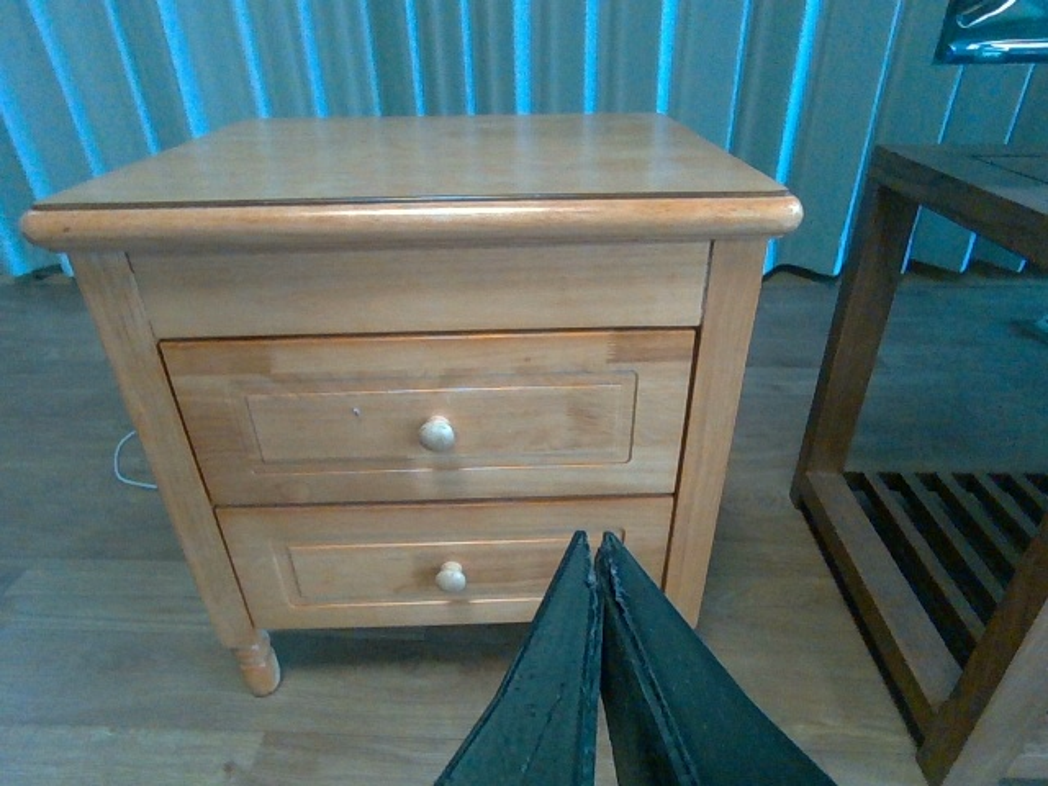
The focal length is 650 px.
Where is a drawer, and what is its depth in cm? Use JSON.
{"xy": [297, 421], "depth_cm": 47.3}
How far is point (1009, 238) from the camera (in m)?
0.475
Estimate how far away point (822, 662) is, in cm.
68.0
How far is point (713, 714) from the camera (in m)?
0.063
